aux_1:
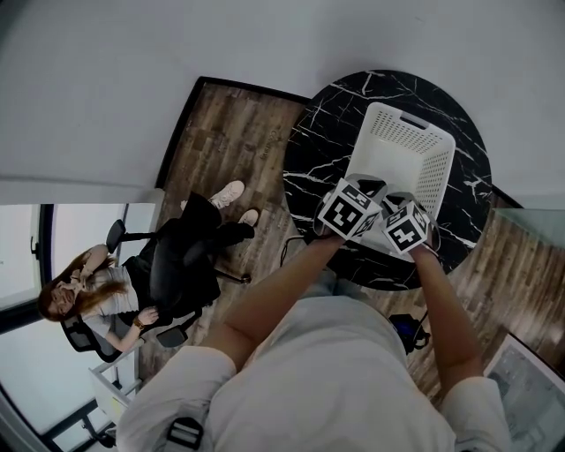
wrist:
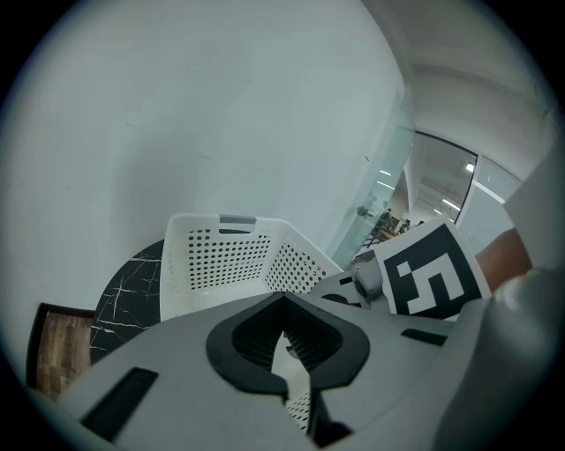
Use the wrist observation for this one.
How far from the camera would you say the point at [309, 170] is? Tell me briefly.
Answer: It's 26.2 in away.
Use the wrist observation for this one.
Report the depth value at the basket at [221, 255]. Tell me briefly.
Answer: Its depth is about 10.9 in.
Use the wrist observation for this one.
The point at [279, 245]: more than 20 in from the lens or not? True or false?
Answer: false
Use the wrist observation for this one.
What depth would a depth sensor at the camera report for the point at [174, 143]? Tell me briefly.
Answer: Looks like 12.5 in.
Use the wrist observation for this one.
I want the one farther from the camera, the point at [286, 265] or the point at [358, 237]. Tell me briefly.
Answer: The point at [358, 237], by depth.
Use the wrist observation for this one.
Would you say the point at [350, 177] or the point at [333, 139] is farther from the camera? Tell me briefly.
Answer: The point at [350, 177] is more distant.
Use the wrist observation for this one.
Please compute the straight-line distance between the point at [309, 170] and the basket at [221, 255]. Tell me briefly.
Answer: ~23.5 in
